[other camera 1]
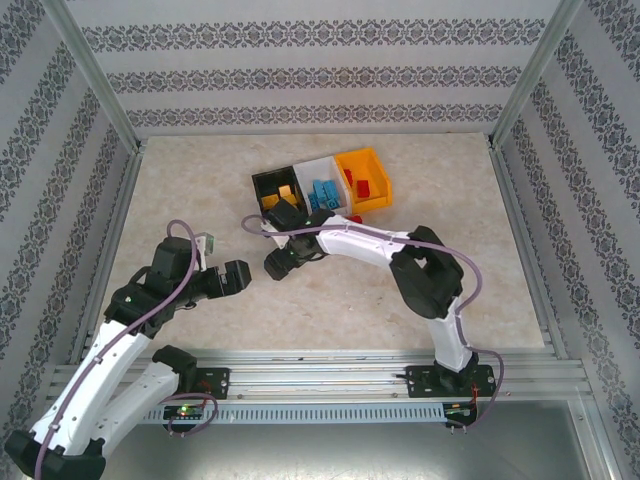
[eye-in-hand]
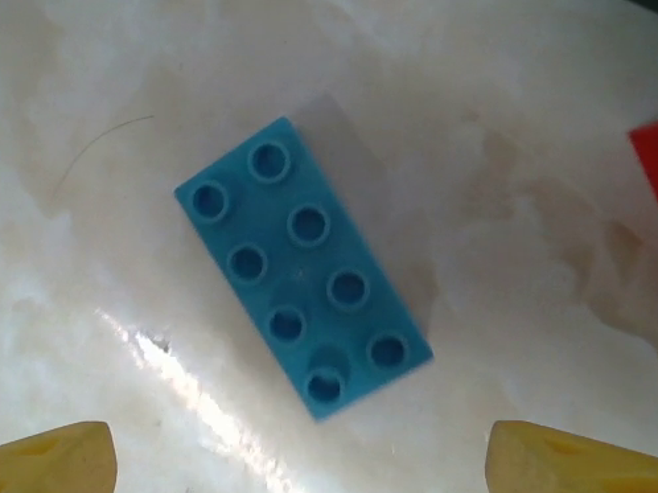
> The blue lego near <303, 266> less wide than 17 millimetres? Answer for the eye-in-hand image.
no
